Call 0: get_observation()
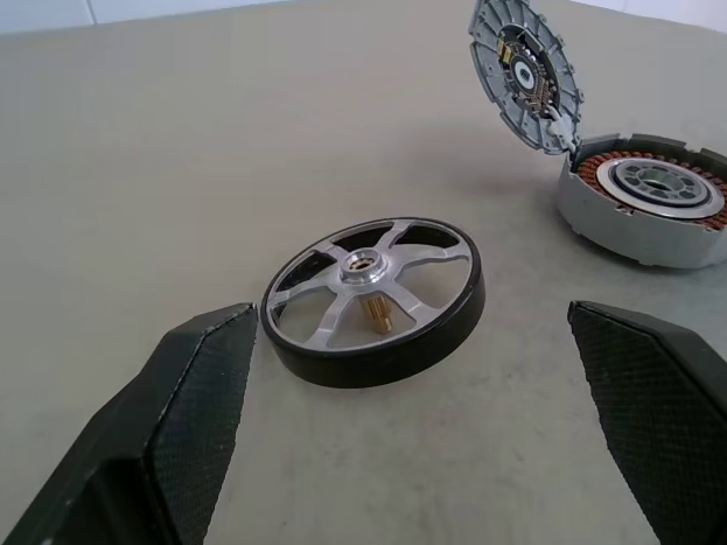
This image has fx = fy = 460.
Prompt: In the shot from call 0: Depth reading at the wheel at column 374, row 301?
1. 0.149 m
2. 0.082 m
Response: 1. 0.149 m

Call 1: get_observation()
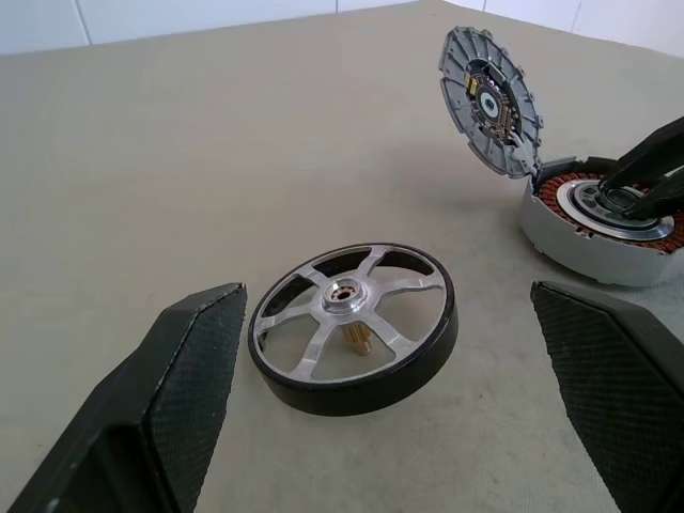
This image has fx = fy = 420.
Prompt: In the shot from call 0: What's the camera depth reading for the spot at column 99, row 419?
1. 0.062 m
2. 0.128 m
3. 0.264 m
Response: 1. 0.062 m

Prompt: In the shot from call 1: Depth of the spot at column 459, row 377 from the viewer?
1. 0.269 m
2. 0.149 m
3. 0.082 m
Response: 2. 0.149 m

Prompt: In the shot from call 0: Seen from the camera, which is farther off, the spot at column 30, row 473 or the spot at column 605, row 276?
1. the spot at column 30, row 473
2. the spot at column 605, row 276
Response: 2. the spot at column 605, row 276

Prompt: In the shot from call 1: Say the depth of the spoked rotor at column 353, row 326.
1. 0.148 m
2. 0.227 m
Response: 1. 0.148 m

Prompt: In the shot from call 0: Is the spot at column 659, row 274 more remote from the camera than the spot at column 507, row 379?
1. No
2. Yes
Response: 2. Yes

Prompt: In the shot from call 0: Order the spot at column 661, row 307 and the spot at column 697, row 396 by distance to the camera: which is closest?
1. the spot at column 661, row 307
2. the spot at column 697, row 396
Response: 2. the spot at column 697, row 396

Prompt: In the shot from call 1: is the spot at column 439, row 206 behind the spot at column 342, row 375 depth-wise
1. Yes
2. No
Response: 1. Yes

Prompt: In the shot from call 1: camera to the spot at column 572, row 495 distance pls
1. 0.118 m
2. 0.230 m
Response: 1. 0.118 m

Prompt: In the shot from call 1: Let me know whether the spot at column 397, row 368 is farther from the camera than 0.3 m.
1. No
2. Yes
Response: 1. No

